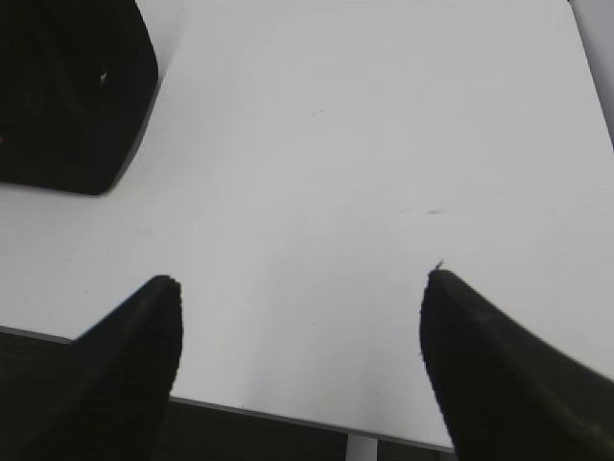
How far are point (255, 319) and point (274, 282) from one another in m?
0.031

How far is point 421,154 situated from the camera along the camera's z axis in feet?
1.385

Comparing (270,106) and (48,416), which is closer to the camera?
(48,416)

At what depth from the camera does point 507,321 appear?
93mm

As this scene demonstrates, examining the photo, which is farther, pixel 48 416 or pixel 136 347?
pixel 136 347

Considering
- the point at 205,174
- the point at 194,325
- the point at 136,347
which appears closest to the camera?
the point at 136,347

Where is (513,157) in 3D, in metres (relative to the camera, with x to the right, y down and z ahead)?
(0.185, -0.051, 0.429)

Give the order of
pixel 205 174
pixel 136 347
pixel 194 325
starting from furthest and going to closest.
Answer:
pixel 205 174 > pixel 194 325 > pixel 136 347

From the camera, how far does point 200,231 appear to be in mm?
362

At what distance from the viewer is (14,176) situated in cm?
36.6

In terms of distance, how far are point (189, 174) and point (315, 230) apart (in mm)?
115

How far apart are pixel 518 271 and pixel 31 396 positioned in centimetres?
36.0

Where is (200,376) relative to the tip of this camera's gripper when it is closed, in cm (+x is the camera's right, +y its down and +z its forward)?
(-6.9, 8.0, 18.5)

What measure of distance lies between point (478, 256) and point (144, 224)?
26.0 centimetres

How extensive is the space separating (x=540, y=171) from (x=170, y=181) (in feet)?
1.056

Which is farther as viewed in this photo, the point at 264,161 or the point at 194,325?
the point at 264,161

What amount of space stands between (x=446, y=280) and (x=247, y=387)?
22.8 centimetres

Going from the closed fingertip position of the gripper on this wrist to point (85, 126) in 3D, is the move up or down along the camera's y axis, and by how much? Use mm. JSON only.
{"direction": "up", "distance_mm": 88}

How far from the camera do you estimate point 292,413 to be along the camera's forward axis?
0.298 m

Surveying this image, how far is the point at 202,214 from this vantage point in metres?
0.370

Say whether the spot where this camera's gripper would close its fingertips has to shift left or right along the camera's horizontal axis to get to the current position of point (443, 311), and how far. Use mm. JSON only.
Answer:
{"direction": "right", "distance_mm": 31}

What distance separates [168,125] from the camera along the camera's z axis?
41.6cm

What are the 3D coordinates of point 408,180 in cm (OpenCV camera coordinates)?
(8.5, -2.8, 40.6)

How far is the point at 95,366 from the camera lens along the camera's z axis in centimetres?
7.8

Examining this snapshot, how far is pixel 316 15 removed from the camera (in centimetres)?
51.6

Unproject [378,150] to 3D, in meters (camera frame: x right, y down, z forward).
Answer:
(0.062, -0.056, 0.421)

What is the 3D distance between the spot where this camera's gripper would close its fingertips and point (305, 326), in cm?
21.4
